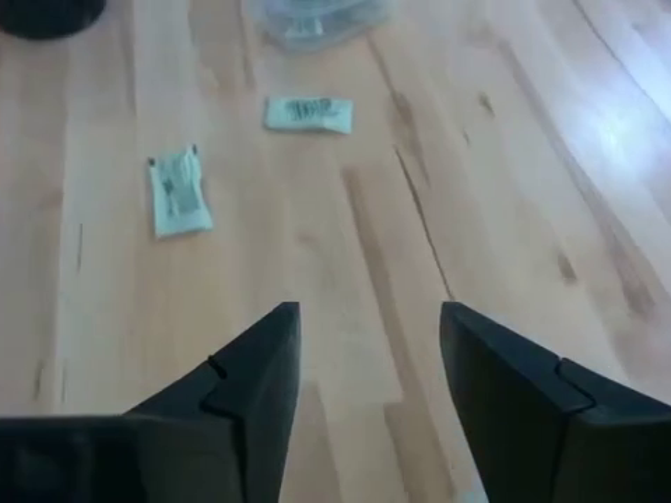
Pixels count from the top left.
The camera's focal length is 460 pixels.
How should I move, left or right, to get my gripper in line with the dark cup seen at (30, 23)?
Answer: Left
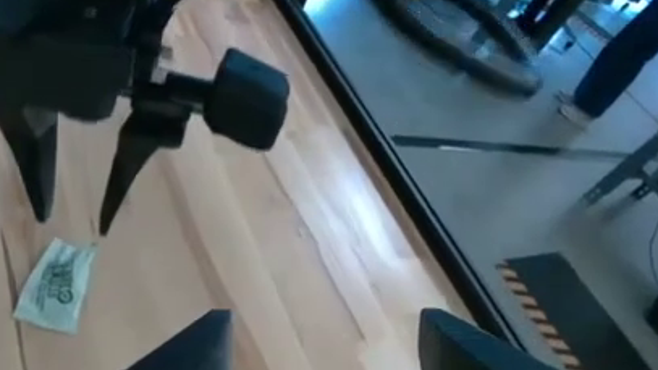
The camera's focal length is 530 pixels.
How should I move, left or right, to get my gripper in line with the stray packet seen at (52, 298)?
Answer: Left
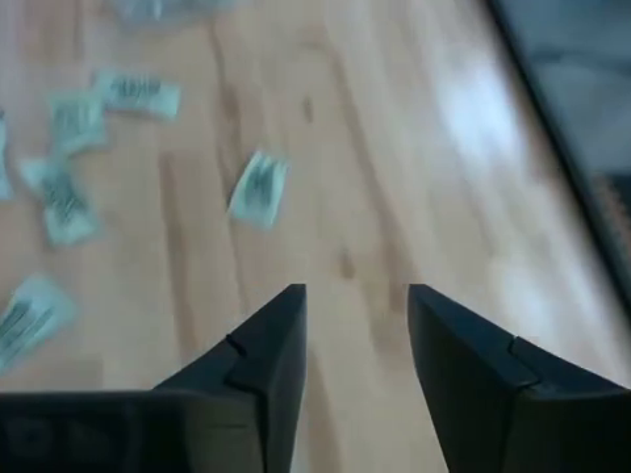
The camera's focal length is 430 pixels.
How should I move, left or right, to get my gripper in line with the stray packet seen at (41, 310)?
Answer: Left
